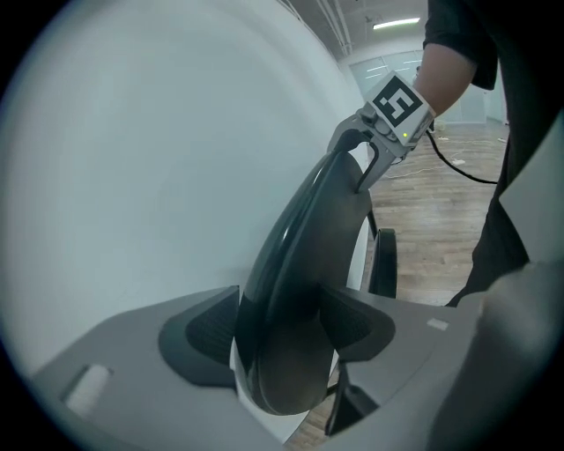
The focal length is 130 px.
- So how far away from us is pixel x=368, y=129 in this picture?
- Relative to the camera, pixel x=368, y=129 sits at a depth of 16.4 cm.
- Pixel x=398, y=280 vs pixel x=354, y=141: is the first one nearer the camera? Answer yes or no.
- No.
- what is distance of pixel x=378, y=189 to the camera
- Pixel x=378, y=189 appears at a camera distance of 146.6 cm.
